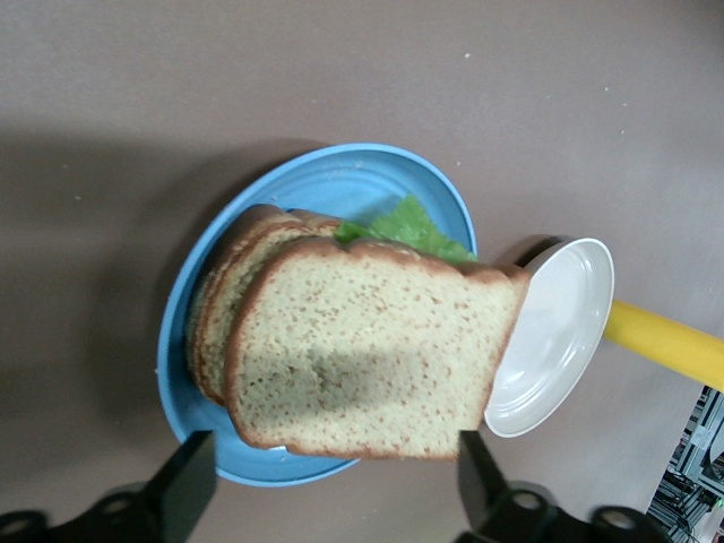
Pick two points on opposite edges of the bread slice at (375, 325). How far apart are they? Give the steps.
Real span ≈ 10.5 cm
Edges: (356, 457), (388, 243)
Span in the image = √((388 − 356)² + (457 − 243)²) = 216 px
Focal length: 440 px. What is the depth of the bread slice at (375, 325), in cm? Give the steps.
Depth = focal length × real span ÷ span in the image = 440 × 10.5 ÷ 216 = 21.4 cm
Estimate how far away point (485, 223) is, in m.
0.33
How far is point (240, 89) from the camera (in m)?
0.19
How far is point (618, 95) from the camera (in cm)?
38.4
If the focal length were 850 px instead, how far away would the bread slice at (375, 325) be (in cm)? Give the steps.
Depth = focal length × real span ÷ span in the image = 850 × 10.5 ÷ 216 = 41.3 cm
